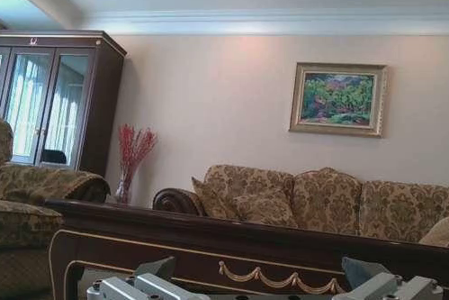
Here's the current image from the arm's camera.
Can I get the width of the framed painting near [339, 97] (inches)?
31.7 in.
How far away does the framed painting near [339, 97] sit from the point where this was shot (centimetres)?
319.5 cm.
